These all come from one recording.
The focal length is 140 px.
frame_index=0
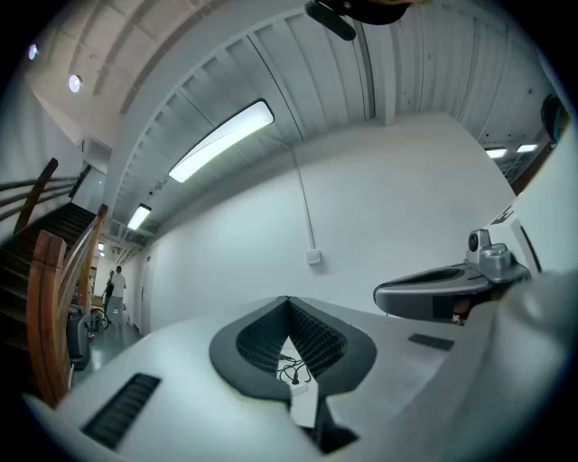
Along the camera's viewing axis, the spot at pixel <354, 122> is 1128 millimeters out.
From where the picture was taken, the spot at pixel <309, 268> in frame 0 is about 851 millimeters away.
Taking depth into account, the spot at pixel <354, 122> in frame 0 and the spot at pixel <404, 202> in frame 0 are 1031 millimeters apart.
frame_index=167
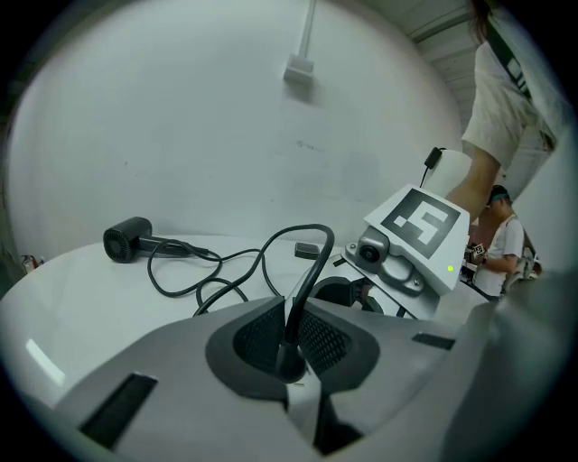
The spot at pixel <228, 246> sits 339 millimeters from the camera.
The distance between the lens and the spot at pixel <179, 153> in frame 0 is 1206 millimeters.
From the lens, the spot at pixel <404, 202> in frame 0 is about 725 millimeters away.
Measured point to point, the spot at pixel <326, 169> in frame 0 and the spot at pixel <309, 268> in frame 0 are 799 millimeters apart.
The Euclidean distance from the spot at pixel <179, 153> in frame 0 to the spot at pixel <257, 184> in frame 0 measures 1024 millimeters.
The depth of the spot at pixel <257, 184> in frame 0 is 1365 millimeters.
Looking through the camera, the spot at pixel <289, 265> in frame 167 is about 301 millimeters away.
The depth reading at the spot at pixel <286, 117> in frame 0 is 1087 millimeters.
